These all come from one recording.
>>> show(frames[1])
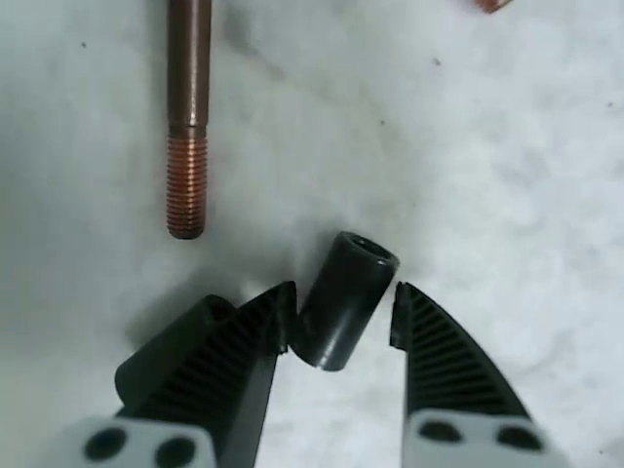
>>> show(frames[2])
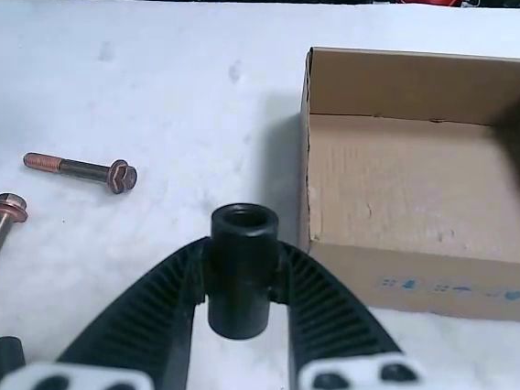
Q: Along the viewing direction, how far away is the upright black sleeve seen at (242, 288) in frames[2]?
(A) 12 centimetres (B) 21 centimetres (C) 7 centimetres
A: A
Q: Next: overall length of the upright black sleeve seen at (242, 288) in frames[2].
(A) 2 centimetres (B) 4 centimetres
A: B
